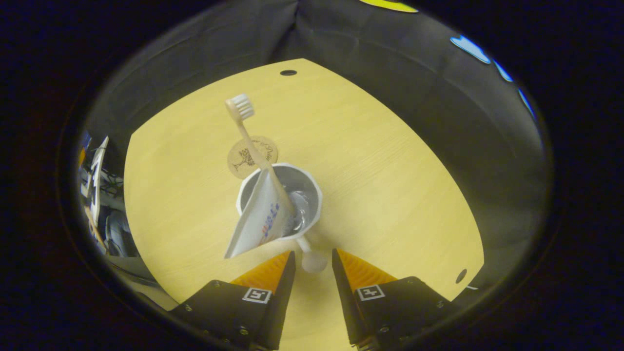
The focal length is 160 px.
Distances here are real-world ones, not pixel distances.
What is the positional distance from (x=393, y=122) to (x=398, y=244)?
0.337 m

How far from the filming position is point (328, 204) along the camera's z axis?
258 mm

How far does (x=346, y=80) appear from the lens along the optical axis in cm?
41.4

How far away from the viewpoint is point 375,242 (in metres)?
0.236

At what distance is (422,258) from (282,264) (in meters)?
0.287

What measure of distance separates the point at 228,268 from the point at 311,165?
257 mm

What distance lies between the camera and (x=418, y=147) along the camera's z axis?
33.0cm

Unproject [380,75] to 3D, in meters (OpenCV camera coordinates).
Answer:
(0.236, -0.412, 0.392)

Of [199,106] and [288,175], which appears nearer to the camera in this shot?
[288,175]

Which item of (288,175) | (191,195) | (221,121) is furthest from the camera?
(221,121)

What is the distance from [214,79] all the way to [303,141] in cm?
68.8

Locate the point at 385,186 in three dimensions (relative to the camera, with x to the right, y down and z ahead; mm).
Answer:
(141, 16, 279)

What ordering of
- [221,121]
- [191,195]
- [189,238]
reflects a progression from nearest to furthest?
[189,238] → [191,195] → [221,121]

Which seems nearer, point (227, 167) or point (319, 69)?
point (227, 167)

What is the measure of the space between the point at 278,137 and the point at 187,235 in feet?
0.942

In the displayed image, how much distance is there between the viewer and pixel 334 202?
0.259 meters

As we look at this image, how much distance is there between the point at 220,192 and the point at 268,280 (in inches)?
8.48

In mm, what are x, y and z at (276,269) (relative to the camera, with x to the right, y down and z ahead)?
(-30, 83, 105)

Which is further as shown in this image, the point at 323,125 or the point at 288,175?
the point at 323,125

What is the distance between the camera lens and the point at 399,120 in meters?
0.362

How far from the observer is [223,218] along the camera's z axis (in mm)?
229

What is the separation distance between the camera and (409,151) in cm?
32.1

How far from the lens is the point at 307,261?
119 millimetres
